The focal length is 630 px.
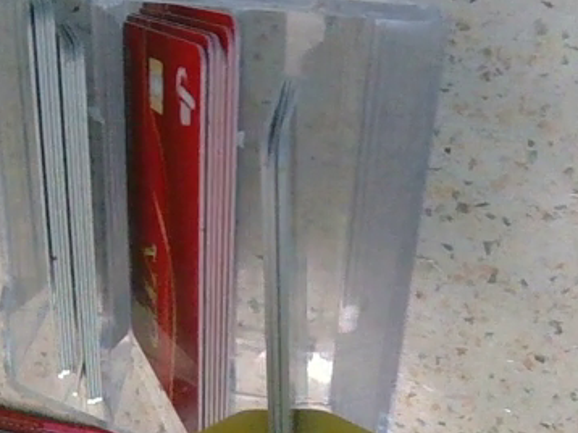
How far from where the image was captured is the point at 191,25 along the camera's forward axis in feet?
0.487

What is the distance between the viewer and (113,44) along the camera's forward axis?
0.518ft

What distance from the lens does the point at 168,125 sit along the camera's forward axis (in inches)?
5.94

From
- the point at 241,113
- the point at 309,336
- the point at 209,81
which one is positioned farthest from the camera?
the point at 309,336

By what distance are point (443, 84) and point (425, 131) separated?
1.3 cm

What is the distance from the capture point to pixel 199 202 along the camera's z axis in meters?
0.149

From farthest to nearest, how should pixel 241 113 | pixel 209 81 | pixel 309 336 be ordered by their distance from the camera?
pixel 309 336 > pixel 241 113 > pixel 209 81

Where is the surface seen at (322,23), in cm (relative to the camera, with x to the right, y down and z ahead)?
(0.8, -4.8, 15.7)

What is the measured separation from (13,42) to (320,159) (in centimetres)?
9.6

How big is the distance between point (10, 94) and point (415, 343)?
0.462 ft

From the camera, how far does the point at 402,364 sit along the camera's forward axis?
18.7 cm

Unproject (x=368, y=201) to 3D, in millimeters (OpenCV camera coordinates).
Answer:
(21, -4, 170)

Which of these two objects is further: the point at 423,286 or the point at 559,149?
the point at 423,286

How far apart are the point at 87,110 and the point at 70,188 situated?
0.071 feet

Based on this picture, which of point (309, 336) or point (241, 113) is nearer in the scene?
point (241, 113)

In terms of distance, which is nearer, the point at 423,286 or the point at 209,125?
the point at 209,125

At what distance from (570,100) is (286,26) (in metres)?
0.071

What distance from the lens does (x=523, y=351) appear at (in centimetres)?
17.7

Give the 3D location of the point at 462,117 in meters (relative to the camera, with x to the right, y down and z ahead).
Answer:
(0.044, -0.025, 0.159)

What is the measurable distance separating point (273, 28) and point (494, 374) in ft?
0.373

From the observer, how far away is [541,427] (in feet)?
0.601

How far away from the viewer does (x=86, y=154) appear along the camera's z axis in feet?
0.545

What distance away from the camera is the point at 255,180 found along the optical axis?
17.1cm
